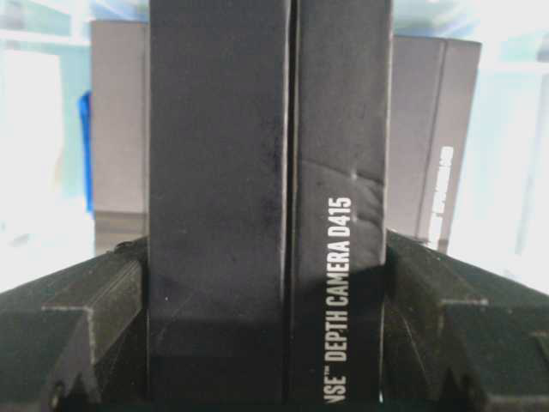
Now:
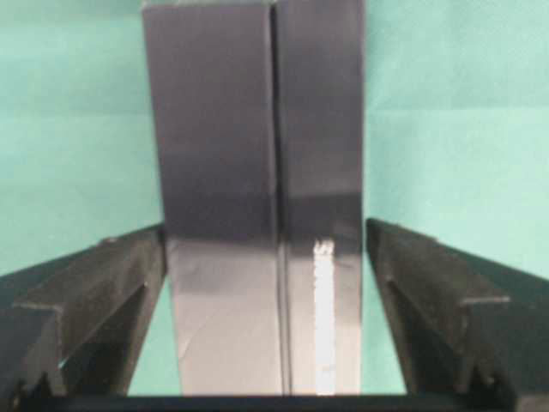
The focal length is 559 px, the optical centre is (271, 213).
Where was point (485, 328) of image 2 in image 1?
on the gripper
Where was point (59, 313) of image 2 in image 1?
on the gripper
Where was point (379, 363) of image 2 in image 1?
out of view
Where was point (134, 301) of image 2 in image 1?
on the gripper
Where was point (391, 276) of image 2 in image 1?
on the gripper
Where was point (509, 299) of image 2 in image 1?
on the gripper
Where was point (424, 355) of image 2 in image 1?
on the gripper
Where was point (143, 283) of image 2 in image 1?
on the gripper
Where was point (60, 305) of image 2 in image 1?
on the gripper
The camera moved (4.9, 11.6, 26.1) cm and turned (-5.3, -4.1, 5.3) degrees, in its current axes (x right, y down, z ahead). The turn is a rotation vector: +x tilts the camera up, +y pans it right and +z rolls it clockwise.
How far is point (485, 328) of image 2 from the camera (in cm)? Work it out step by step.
Match in image 1: it moves with the camera, so can't triangulate
Estimated depth ≈ 8.9 cm
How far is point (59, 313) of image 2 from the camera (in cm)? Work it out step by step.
Match in image 1: it moves with the camera, so can't triangulate
Estimated depth ≈ 9.3 cm
